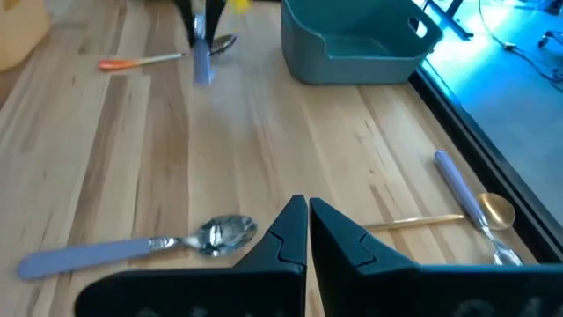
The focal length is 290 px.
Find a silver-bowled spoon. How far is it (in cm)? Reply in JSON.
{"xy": [223, 234], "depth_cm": 23.0}
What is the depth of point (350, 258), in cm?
6.2
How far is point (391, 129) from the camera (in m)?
0.36
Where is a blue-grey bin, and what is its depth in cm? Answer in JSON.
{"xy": [353, 43], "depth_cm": 46.5}
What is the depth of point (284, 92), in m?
0.37
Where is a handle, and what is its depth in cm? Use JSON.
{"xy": [44, 263], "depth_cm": 19.9}
